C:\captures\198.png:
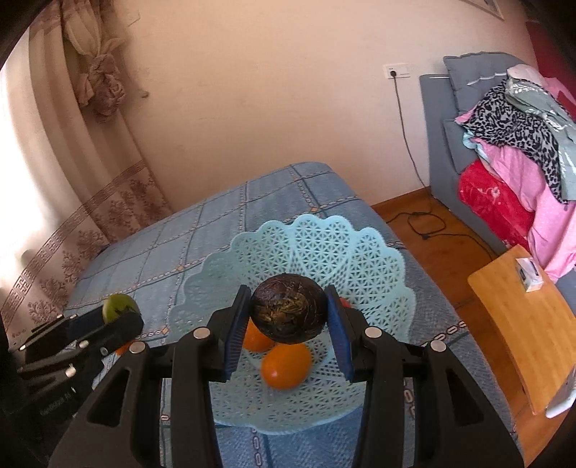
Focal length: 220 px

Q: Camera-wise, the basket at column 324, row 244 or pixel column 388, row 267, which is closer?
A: Pixel column 388, row 267.
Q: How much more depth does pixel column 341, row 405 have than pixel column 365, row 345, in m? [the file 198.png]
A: 0.023 m.
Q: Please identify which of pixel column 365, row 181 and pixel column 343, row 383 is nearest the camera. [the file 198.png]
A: Pixel column 343, row 383.
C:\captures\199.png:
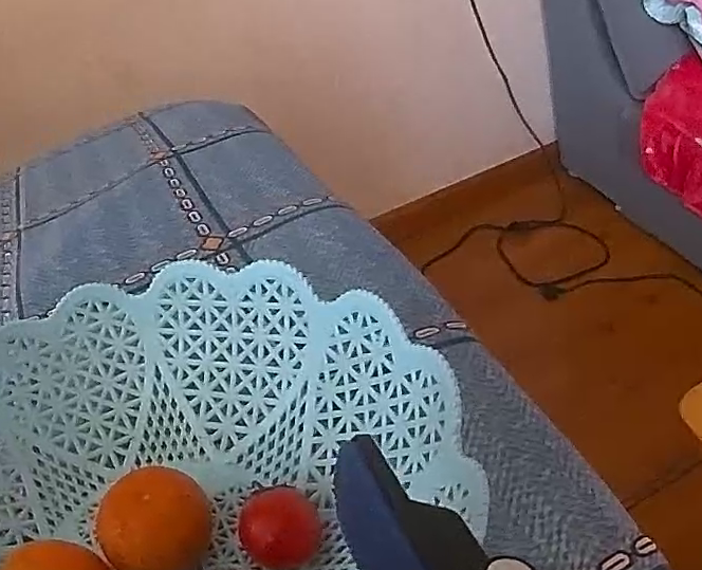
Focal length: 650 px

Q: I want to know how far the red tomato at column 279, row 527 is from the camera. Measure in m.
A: 0.192 m.
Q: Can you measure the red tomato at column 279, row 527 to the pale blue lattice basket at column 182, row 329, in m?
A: 0.097 m.
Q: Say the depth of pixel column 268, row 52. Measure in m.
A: 1.205 m.
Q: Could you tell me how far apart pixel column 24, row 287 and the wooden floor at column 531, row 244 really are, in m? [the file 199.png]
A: 1.273 m.
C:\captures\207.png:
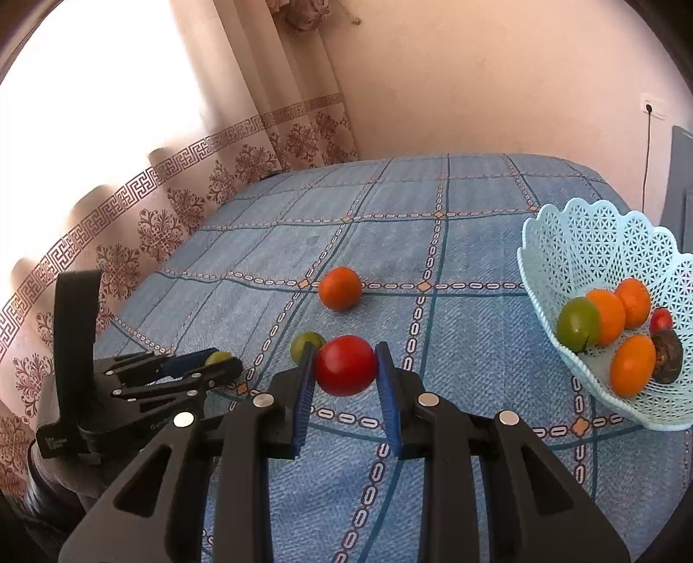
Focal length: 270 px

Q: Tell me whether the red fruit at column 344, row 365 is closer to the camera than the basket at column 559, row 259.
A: Yes.
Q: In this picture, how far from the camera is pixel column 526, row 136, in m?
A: 0.793 m.
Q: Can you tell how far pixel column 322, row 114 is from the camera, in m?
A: 1.020 m.
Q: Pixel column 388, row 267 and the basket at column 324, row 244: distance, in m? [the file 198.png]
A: 0.084 m.
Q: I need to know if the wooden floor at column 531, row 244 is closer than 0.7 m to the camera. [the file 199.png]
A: No.
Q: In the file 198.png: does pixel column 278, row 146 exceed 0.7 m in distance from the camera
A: Yes.
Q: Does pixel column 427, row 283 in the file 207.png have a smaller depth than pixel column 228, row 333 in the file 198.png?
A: No.
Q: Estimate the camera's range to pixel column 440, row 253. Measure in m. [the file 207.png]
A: 0.259 m.
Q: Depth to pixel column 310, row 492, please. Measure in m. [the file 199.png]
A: 0.220 m.
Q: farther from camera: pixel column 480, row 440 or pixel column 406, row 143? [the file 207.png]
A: Pixel column 406, row 143.
